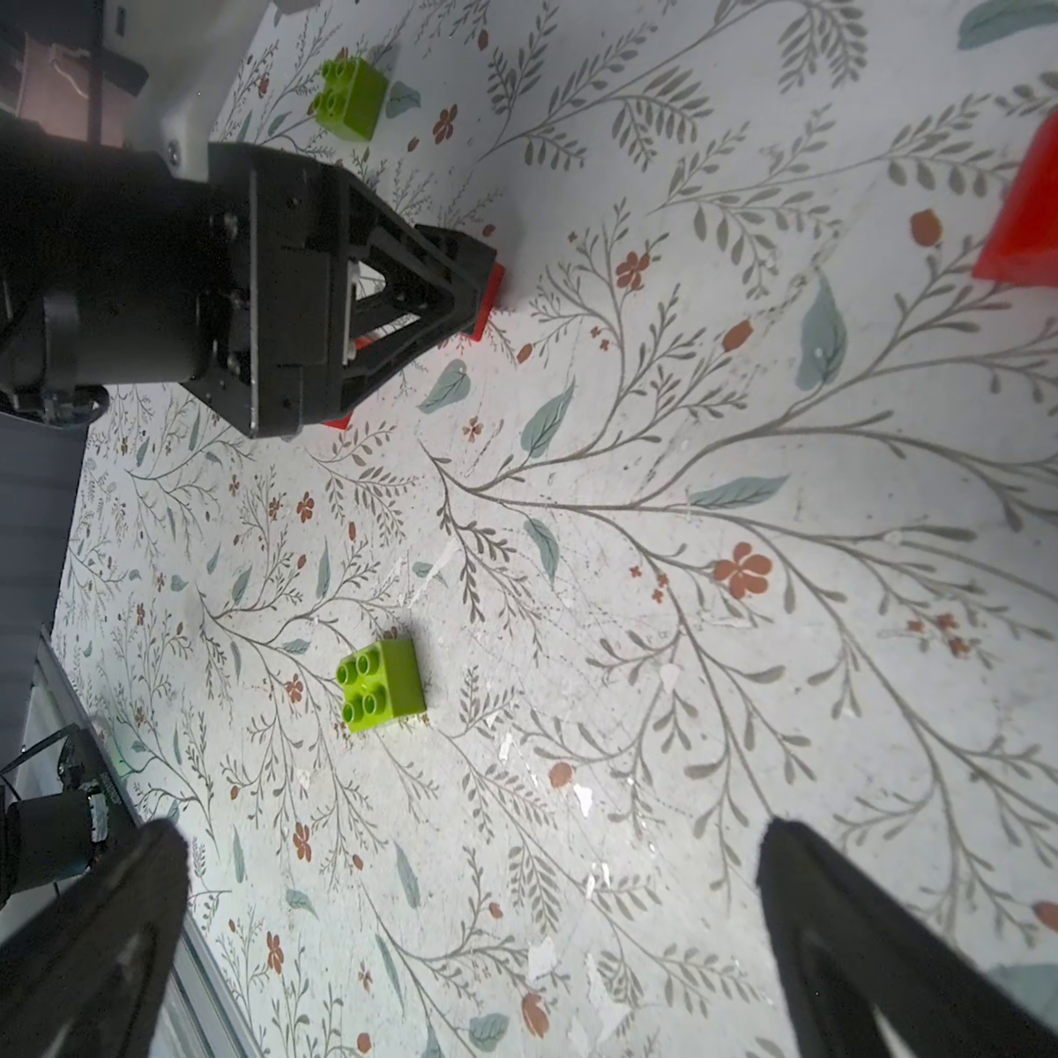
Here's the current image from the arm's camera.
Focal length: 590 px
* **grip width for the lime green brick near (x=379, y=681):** 3.6 cm
